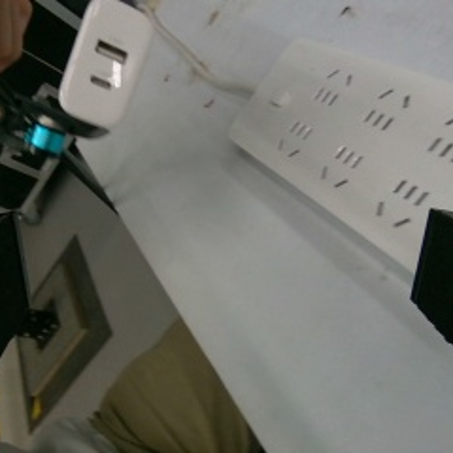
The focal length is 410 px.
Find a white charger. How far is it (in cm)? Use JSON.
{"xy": [114, 38], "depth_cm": 17.5}
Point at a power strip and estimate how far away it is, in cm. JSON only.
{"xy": [391, 144], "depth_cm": 21.6}
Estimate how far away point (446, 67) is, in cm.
23.8
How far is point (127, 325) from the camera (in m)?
1.412
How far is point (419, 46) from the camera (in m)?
0.253
